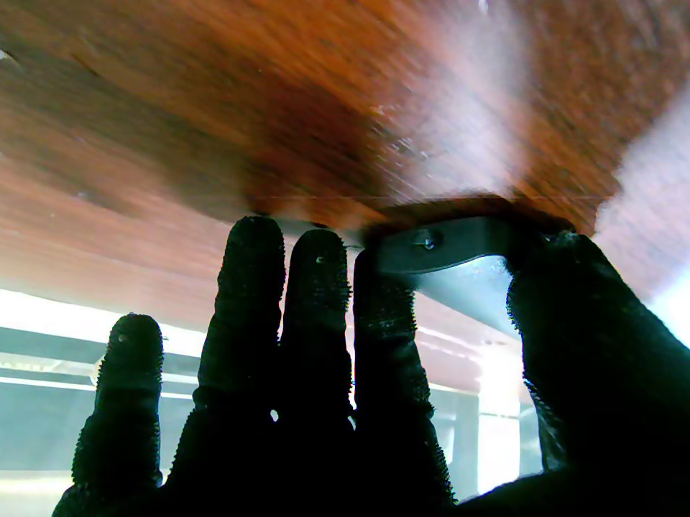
<question>Camera distance of the spot at (68, 254)?</question>
<answer>7.5 in</answer>
<question>Camera distance of the spot at (203, 210)?</question>
<answer>4.6 in</answer>
<question>Camera distance of the spot at (368, 165)?</question>
<answer>3.4 in</answer>
<question>Camera distance of the spot at (279, 178)?</question>
<answer>3.7 in</answer>
<question>Camera distance of the spot at (37, 401)?</question>
<answer>14.5 in</answer>
<question>Camera distance of the spot at (198, 129)?</question>
<answer>3.1 in</answer>
